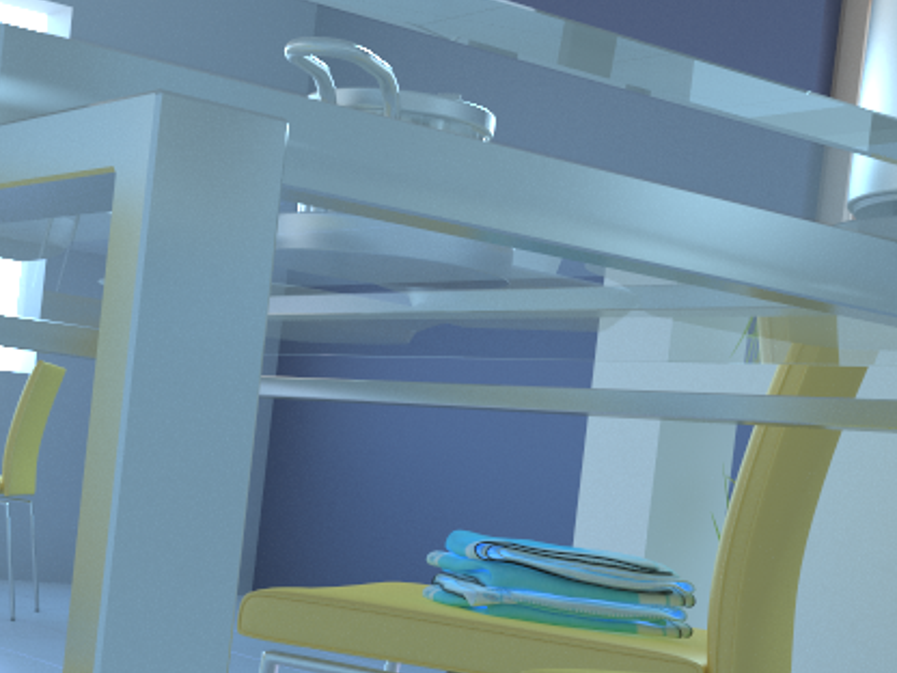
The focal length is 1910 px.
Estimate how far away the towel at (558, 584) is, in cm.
169.9
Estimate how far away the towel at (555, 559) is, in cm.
169.5
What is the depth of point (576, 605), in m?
1.69
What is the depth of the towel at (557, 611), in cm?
170.3
